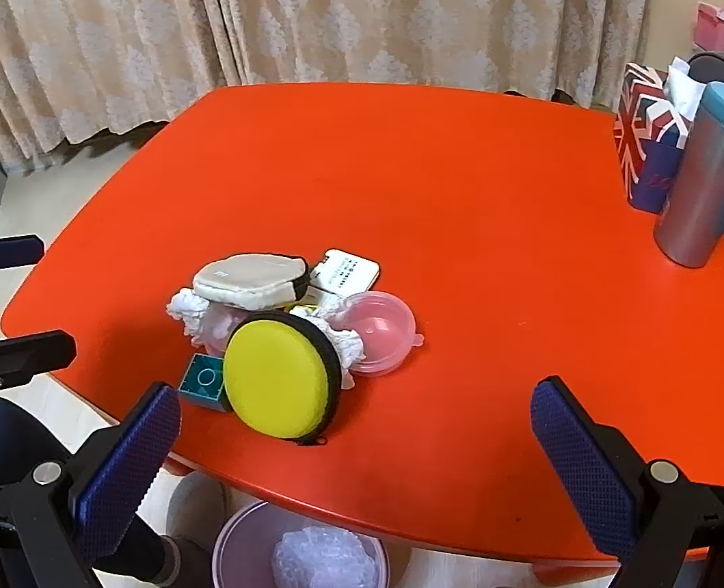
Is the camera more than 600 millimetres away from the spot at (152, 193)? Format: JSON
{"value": false}

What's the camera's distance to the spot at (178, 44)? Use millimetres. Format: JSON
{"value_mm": 1096}

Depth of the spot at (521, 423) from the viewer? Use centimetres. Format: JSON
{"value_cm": 24.3}

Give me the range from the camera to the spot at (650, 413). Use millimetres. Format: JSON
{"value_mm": 229}

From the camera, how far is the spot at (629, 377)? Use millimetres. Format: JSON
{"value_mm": 248}

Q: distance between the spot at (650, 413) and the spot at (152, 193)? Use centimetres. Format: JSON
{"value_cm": 53.1}

